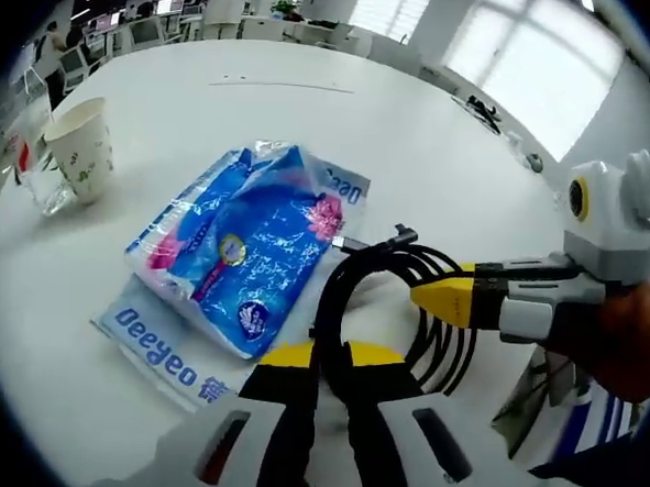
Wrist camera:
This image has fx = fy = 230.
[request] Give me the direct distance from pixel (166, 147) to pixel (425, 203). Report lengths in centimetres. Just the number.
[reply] 30.4
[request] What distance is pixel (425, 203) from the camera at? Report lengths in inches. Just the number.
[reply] 10.2
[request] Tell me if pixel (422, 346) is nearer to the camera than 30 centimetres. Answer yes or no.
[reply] yes
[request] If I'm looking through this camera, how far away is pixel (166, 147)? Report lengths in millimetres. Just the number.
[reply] 192
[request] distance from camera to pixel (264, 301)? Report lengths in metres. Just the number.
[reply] 0.131
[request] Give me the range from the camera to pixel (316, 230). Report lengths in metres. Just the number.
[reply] 0.171
